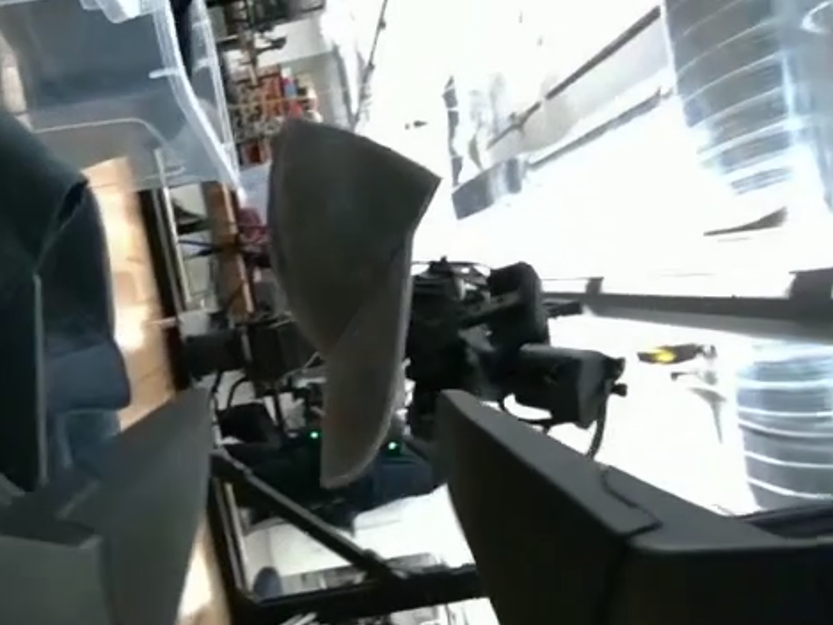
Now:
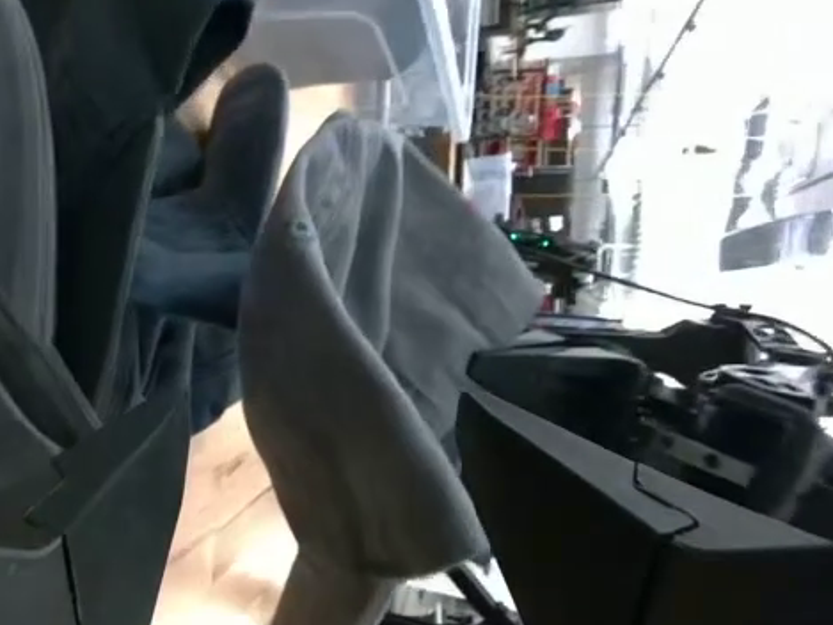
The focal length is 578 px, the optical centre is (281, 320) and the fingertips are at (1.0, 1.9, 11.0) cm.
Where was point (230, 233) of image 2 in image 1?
[84, 331]
